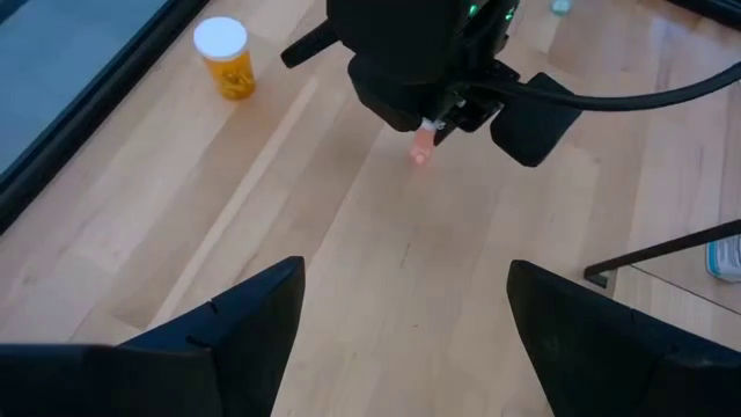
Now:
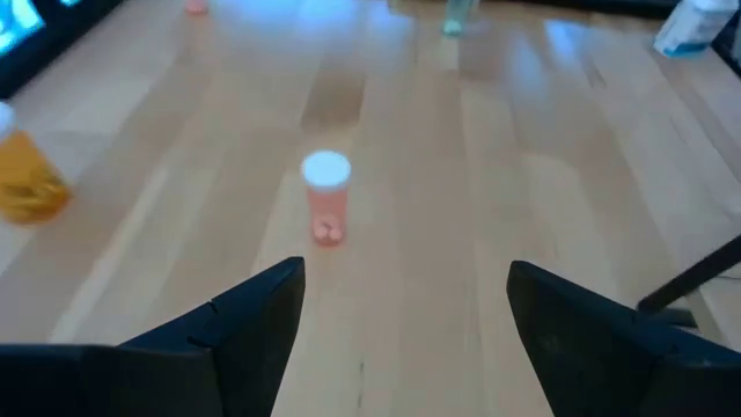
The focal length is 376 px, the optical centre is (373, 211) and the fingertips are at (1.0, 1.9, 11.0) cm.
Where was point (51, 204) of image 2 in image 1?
[246, 91]
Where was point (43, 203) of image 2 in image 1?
[242, 90]
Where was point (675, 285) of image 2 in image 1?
[618, 260]
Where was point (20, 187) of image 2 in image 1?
[236, 79]
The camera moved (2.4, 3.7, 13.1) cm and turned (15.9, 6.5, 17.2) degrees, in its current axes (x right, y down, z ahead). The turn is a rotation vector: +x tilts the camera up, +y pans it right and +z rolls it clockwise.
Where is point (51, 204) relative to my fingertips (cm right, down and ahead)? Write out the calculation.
In image 1: (246, 91)
Lens distortion: small
Without the rotation = (246, 91) rotated by (-15.9, -6.5, -17.2) degrees = (187, 244)
Disparity in x = 187 - 51 = 136 px
Pixels from centre = 187 - 373 = -186 px
Depth = (focal length * move right - pixels from centre * move ahead) / disparity = (376 * 2.4 - (-186) * 13.1) / 136 = (902.4 - (-2436.6)) / 136 = 3339 / 136 = 24.6 cm
Right of the camera ≈ -21.4 cm
Down from the camera ≈ -0.5 cm
Offset = (right, down, depth) - fingertips = (-21.4, -0.5, 24.6) - (1.0, 1.9, 11.0) = (-22.4, -2.4, 13.6) cm
Would closing now pinch that exact spot? no
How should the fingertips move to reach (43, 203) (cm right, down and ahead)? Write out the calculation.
In image 1: (242, 90)
Lens distortion: small
Without the rotation = (242, 90) rotated by (-15.9, -6.5, -17.2) degrees = (183, 244)
Disparity in x = 183 - 43 = 140 px
Pixels from centre = 183 - 373 = -190 px
Depth = (focal length * move right - pixels from centre * move ahead) / disparity = (376 * 2.4 - (-190) * 13.1) / 140 = (902.4 - (-2489)) / 140 = 3391.4 / 140 = 24.2 cm
Right of the camera ≈ -21.6 cm
Down from the camera ≈ -0.6 cm
Offset = (right, down, depth) - fingertips = (-21.6, -0.6, 24.2) - (1.0, 1.9, 11.0) = (-22.6, -2.5, 13.2) cm
Would closing now pinch that exact spot? no
